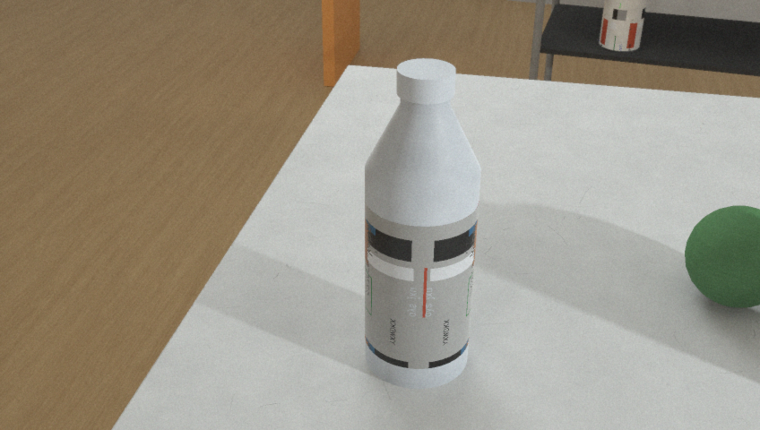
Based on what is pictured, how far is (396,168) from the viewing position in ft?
1.494

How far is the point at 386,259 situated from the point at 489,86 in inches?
18.88

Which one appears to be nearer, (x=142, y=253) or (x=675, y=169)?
(x=675, y=169)

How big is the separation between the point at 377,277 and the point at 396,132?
0.085 meters

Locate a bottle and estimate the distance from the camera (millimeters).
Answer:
(420, 234), 464 millimeters

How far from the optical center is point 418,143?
451 millimetres

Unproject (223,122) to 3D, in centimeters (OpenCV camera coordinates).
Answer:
(-47.8, -28.3, 271.6)

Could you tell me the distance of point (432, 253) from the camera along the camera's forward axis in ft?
1.544

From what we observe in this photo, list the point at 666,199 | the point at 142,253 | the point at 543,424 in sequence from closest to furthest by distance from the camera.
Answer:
1. the point at 543,424
2. the point at 666,199
3. the point at 142,253

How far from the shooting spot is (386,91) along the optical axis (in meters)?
0.905

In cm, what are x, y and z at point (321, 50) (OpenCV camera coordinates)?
(-21.6, -60.5, 326.9)

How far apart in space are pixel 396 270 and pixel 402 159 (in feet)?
0.207

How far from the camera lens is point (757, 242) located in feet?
1.802

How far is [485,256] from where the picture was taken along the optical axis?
640mm

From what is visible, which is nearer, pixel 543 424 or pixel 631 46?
pixel 543 424

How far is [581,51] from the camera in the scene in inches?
64.79

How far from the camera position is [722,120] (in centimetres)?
84.9

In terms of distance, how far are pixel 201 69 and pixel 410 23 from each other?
904 millimetres
